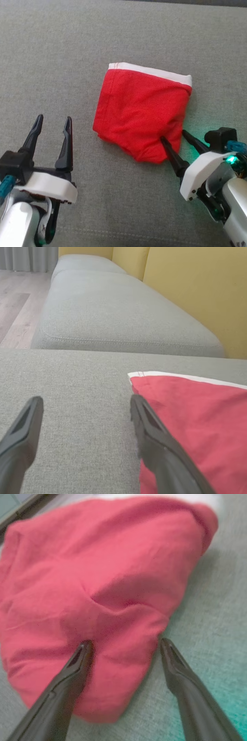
Okay, the point at (208, 301) versus the point at (53, 445): which one's closer to the camera? -> point at (53, 445)
Given the point at (97, 487) and the point at (72, 257), return the one closer to the camera. -> point at (97, 487)
Depth estimate for the point at (2, 259), please. Report lengths in m. Number only. -> 3.14
